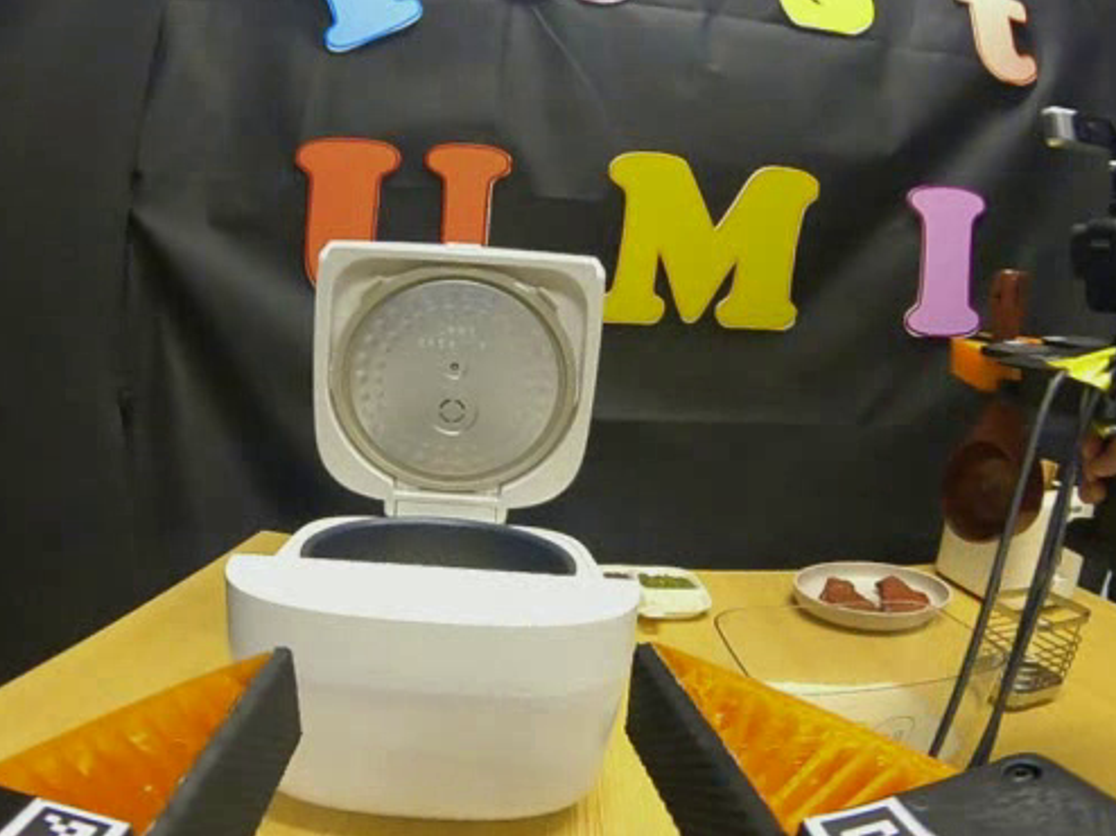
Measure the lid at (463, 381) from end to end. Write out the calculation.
True size ≈ 22.7 cm
Edge pixels: (315, 371), (592, 390)
Size in the image = √((592 - 315)² + (390 - 371)²) = 278 px
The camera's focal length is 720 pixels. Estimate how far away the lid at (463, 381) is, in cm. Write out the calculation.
Depth = focal length · true size / size in the image = 720 · 22.7 / 278 = 58.8 cm
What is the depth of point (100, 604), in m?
0.956
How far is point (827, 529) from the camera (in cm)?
111.9
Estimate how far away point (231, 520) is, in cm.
107.4
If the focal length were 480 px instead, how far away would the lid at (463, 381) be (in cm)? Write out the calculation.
Depth = focal length · true size / size in the image = 480 · 22.7 / 278 = 39.2 cm
